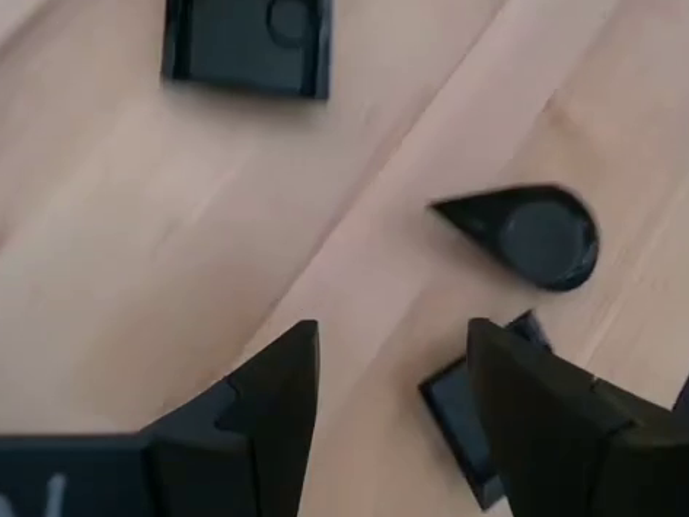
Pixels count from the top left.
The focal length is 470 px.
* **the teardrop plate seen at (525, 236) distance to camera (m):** 0.210
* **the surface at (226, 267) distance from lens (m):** 0.191
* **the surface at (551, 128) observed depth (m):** 0.230
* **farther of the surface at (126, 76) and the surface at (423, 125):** surface at (423, 125)
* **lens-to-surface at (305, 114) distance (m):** 0.201
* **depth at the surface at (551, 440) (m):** 0.068
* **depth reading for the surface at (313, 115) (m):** 0.202
